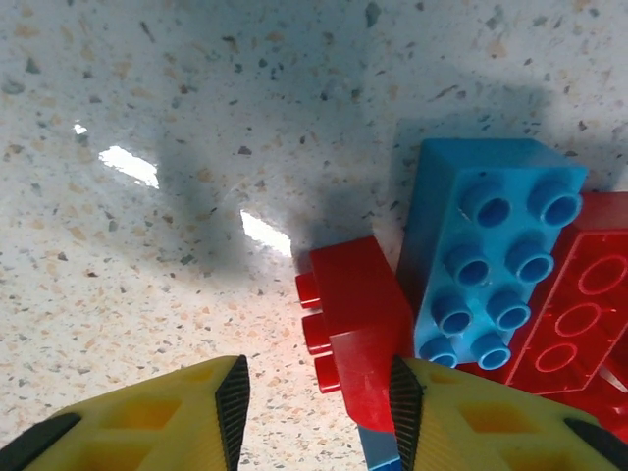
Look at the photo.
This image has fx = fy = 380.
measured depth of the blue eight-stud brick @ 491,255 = 9.2 centimeters
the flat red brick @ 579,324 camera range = 10.9 centimeters
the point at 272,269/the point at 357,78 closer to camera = the point at 357,78
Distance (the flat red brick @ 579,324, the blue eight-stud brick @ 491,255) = 4.3 centimeters
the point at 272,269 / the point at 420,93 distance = 6.0 centimeters
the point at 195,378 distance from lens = 7.6 centimeters
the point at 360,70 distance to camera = 8.3 centimeters
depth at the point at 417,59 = 8.4 centimeters
